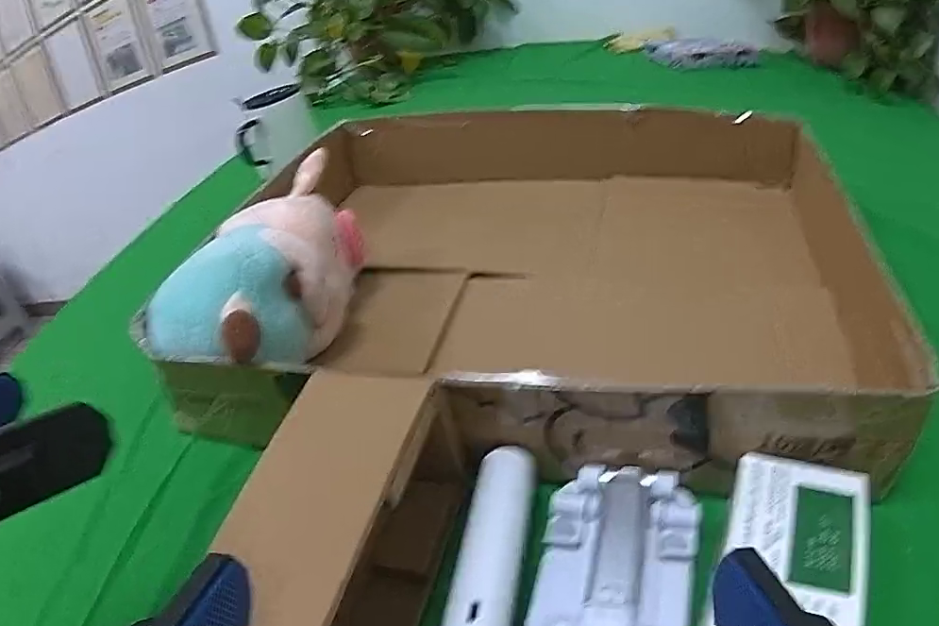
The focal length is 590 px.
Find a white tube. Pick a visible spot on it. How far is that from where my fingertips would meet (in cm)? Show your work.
Where the fingertips would meet: pixel (483, 553), depth ≈ 12.9 cm
White tube: pixel (486, 580), depth ≈ 23.0 cm
Ahead = object depth - fingertip depth = 23.0 - 12.9 = 10.1 cm
Right of the fingertips ≈ 0.2 cm
Down from the fingertips ≈ 4.0 cm
Total distance = sqrt(ahead^2 + right^2 + down^2) = sqrt(10.1^2 + 0.2^2 + 4.0^2) = 10.9 cm
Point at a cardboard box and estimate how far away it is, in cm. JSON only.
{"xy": [612, 285], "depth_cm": 40.7}
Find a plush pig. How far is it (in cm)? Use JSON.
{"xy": [266, 294], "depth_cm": 32.2}
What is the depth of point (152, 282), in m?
0.55
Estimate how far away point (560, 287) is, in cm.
41.1
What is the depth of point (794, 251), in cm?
40.9
